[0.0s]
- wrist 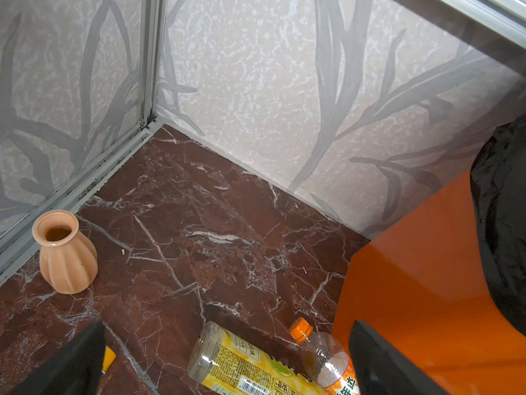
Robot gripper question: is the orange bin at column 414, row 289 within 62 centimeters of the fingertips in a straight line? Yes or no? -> yes
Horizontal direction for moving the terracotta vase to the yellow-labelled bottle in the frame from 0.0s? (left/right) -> right
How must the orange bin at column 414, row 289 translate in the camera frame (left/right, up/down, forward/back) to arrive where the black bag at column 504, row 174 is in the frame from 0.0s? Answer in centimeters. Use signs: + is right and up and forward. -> 5.8, 12.7, -4.6
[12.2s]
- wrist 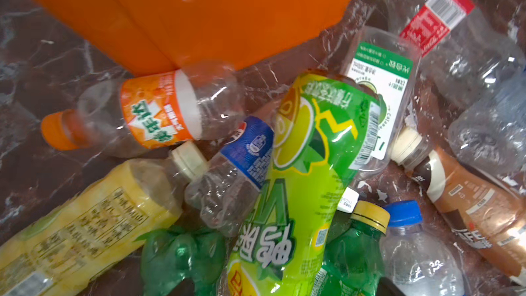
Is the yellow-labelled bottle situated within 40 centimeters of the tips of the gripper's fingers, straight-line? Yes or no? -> yes
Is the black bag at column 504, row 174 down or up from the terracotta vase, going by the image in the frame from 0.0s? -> up
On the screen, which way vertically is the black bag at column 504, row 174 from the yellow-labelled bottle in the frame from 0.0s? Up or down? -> up
